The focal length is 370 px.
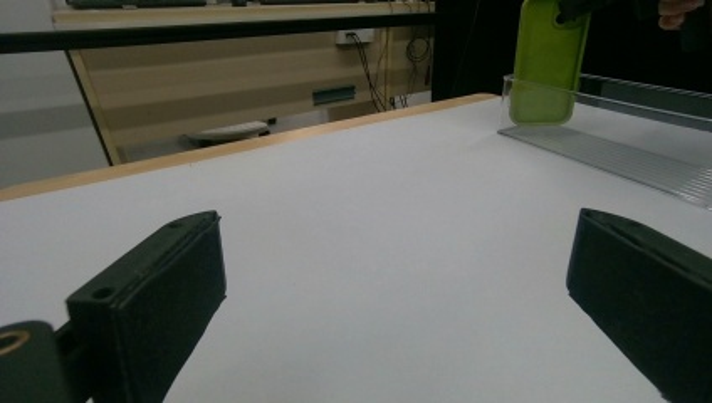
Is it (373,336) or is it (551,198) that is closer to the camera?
(373,336)

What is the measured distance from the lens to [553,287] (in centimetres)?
23.4

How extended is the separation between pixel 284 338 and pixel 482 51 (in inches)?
55.44

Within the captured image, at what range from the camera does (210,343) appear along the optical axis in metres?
0.202

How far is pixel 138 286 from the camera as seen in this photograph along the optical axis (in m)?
0.061

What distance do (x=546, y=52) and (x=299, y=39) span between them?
1191 millimetres

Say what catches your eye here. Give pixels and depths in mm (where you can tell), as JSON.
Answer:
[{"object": "green case", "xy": [546, 62], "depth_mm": 451}, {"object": "tray", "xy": [622, 146]}]

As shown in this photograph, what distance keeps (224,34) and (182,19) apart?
0.309m

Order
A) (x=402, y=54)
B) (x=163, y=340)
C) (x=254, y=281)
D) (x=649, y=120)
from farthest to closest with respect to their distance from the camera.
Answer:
(x=402, y=54) > (x=649, y=120) > (x=254, y=281) > (x=163, y=340)

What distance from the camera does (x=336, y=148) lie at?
0.450 meters

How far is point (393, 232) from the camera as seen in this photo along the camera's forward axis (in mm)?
292

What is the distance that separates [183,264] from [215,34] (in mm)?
1100

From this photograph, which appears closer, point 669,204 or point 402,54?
point 669,204

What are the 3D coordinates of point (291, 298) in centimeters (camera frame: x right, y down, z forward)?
(-4.1, 6.1, 23.1)

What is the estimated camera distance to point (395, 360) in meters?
0.191

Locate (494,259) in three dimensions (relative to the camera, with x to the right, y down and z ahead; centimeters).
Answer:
(9.9, 4.1, 26.0)

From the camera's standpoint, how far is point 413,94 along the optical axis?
183.0 centimetres

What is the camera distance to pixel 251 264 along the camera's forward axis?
26.0 centimetres
